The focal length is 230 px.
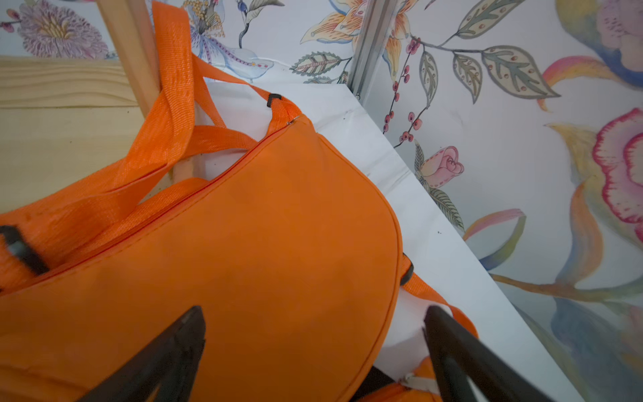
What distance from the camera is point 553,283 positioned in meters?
0.233

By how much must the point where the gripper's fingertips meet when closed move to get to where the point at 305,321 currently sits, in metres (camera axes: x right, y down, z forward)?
(-0.006, 0.027, 0.050)

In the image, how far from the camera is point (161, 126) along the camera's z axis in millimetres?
171

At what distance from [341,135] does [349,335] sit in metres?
0.255

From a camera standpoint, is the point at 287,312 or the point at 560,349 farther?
the point at 560,349

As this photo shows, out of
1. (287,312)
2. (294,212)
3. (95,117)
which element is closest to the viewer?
(287,312)

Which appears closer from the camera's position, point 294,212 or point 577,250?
point 294,212

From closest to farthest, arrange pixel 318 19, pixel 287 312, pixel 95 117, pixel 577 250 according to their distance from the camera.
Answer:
pixel 287 312 → pixel 577 250 → pixel 95 117 → pixel 318 19

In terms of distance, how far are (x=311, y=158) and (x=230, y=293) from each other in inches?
5.38

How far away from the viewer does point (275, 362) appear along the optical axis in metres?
0.130

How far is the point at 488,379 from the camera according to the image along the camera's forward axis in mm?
63

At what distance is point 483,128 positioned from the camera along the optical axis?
0.278 m

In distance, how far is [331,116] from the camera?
36.2 centimetres

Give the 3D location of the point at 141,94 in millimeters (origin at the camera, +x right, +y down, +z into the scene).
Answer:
(-128, -68, 166)

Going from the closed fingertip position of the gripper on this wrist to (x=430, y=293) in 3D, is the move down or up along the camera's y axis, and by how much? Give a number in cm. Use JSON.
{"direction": "down", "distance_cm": 3.0}

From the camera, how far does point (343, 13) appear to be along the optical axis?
0.398m

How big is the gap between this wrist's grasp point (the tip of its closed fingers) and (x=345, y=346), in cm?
6.2

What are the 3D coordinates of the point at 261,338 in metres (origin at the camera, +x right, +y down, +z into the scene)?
(-0.032, 0.082, 0.135)

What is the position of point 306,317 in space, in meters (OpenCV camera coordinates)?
(-0.005, 0.076, 0.147)

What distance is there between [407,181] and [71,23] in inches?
19.62

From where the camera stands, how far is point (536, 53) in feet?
0.736

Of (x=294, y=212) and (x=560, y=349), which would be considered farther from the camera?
(x=560, y=349)

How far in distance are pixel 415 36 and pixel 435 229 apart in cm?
28.5

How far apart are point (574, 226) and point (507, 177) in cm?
7.0

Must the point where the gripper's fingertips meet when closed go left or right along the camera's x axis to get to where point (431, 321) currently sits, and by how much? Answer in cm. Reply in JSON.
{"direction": "right", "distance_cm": 4.8}

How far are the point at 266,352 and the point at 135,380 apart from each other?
83 mm

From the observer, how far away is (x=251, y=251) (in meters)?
0.163
